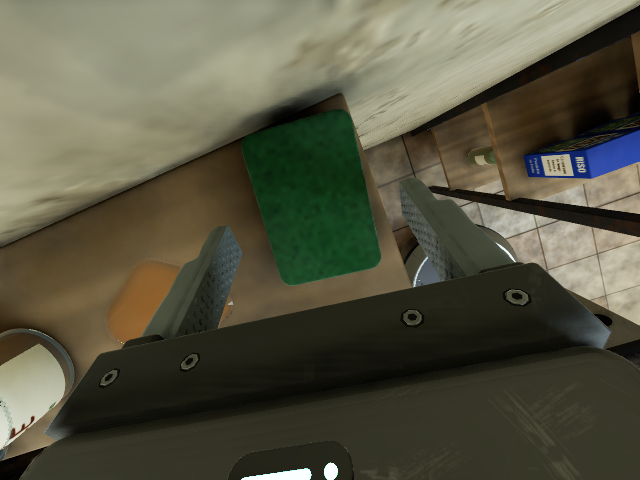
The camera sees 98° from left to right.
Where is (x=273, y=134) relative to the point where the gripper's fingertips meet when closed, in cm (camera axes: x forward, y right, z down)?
(0.4, -2.3, -4.8)

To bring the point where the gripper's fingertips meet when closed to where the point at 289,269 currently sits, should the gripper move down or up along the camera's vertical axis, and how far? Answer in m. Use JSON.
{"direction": "down", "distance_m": 0.030}

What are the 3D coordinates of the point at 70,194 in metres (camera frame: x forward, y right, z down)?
(0.165, -0.147, -0.027)

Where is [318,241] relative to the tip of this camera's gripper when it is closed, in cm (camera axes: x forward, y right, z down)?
(1.7, 0.2, 1.2)

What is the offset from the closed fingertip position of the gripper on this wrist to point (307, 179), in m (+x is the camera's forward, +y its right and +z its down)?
(0.009, -0.005, -0.023)

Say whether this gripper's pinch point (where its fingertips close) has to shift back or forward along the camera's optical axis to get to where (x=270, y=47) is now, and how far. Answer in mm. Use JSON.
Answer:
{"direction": "back", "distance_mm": 57}

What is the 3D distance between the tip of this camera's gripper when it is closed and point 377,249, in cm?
4.4

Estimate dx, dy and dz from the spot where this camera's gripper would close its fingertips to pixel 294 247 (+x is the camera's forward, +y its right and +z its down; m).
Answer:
(0.019, -0.013, 0.016)

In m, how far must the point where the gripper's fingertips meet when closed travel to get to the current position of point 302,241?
0.02

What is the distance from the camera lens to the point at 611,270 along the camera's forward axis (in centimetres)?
148.4

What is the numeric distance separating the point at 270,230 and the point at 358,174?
62 mm

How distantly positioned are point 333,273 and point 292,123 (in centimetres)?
9.0

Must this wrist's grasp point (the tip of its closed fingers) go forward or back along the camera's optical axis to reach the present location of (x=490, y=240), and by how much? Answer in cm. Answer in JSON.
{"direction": "back", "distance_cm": 6.3}

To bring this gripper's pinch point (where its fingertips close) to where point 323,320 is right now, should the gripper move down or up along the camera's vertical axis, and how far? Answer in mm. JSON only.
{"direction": "down", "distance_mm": 30}

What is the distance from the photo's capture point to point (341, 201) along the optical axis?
0.16m

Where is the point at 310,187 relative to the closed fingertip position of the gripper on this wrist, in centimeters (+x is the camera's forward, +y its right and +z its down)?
(1.0, -0.3, -1.9)

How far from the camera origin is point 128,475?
47 millimetres

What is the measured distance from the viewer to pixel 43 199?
0.506 feet

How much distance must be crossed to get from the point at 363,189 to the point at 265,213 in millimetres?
59

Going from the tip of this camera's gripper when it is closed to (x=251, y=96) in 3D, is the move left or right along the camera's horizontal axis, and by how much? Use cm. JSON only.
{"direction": "left", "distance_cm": 2.9}
